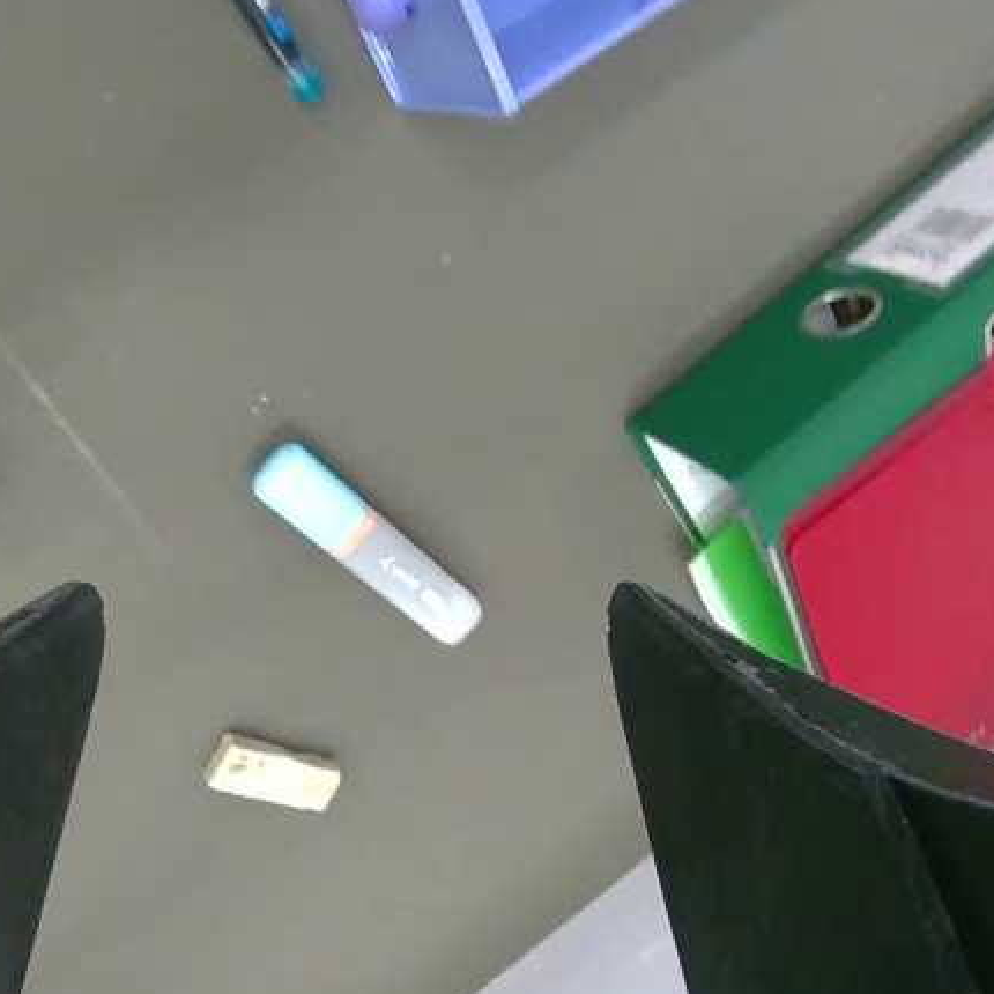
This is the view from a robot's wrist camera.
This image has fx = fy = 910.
I need to move sideways to line up with the red binder, and the move is 257 millimeters right.
The fingertips would draw even with the red binder after a forward move of 142 millimeters.
